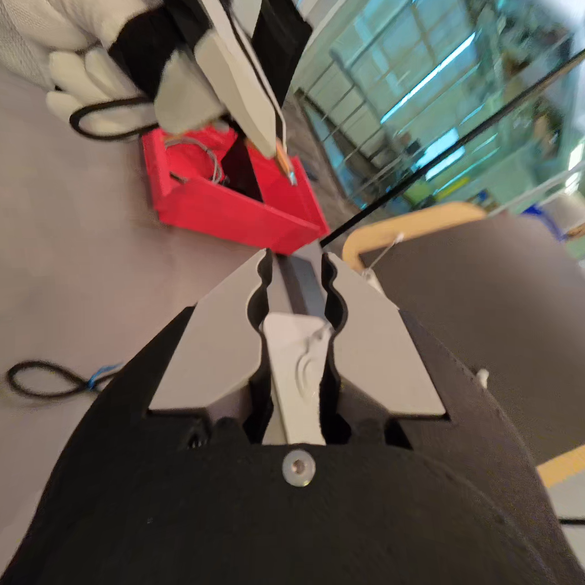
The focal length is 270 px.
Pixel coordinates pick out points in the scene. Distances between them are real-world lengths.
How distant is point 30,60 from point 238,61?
13.7 centimetres

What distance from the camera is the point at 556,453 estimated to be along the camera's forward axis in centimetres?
28.9

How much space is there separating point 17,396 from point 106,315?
0.09 metres

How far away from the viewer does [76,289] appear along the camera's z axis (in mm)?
268

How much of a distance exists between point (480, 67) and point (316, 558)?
282.28 inches

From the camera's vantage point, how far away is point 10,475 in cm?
19.2

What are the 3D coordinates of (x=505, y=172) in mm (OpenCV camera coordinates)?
(3826, -2176, 4711)

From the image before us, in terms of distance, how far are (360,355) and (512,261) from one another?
419 millimetres

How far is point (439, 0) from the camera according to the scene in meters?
3.94

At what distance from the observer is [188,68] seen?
5.19 inches

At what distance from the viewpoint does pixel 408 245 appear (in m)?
0.37

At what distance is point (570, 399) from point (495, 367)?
87 mm

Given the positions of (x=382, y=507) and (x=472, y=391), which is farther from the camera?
(x=472, y=391)

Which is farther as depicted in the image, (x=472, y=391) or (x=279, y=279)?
(x=279, y=279)

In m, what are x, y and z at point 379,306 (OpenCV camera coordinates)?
(0.030, 0.005, 0.094)

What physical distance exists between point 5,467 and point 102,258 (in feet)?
0.62

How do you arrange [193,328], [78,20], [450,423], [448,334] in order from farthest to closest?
[448,334] → [78,20] → [193,328] → [450,423]

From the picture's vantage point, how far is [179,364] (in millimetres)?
75

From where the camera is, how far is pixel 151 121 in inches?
6.75

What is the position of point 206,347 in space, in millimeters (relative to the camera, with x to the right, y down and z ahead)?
(-25, 15, 80)

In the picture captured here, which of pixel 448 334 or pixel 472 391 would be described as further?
pixel 448 334

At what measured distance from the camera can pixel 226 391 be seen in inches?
2.67

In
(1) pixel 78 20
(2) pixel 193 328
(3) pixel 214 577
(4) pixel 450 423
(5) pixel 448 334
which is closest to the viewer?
(3) pixel 214 577
